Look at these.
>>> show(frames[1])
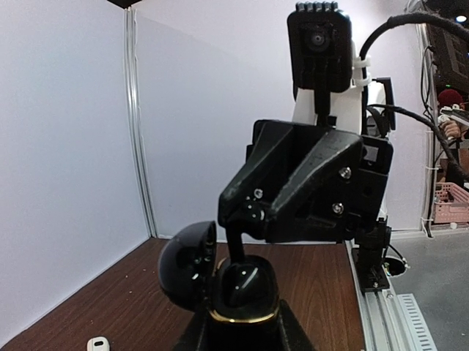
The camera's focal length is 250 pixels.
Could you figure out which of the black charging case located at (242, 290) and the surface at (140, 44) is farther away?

the surface at (140, 44)

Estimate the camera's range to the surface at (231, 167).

about 816 mm

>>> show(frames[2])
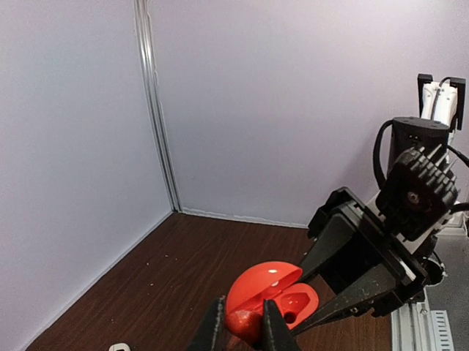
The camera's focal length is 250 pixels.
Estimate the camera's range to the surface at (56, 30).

about 417 mm

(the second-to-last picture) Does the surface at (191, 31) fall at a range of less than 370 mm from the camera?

no

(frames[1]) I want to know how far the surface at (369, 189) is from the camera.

about 137 mm

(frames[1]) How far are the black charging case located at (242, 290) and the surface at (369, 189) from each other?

about 108 mm

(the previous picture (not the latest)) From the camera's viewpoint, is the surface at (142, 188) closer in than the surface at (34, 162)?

no

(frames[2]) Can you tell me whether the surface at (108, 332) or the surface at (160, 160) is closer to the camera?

the surface at (108, 332)

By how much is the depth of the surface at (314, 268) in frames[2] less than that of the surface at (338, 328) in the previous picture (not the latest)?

239 mm

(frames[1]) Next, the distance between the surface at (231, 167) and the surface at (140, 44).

about 611 mm

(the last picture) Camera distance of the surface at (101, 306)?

about 482 mm

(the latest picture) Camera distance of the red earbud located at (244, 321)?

about 74 mm

